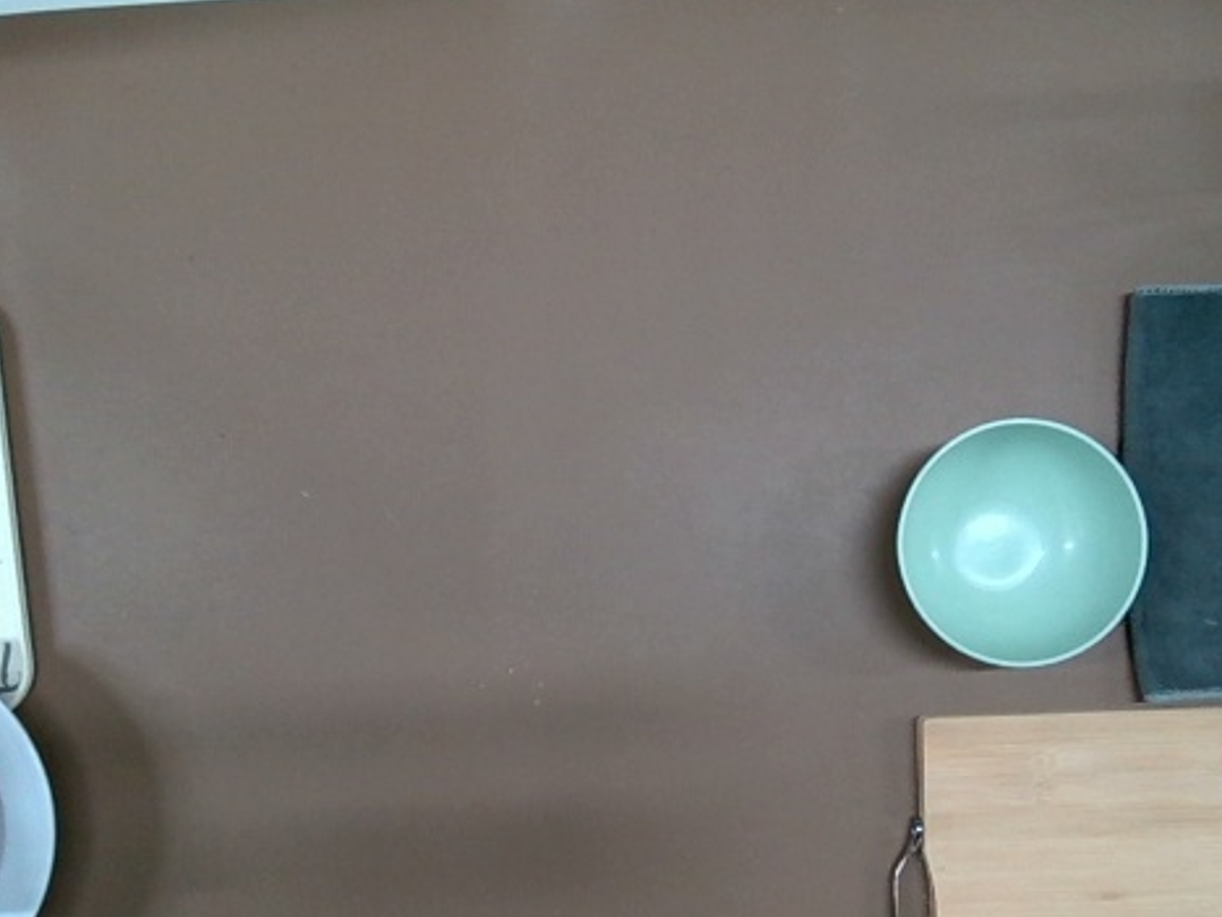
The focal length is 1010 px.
The distance between the lens and the mint-green bowl is 22.8 inches.
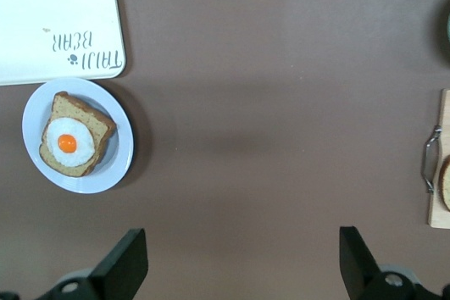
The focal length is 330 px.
The distance between the lens and the bread slice located at (66, 105) is 22.3 inches.
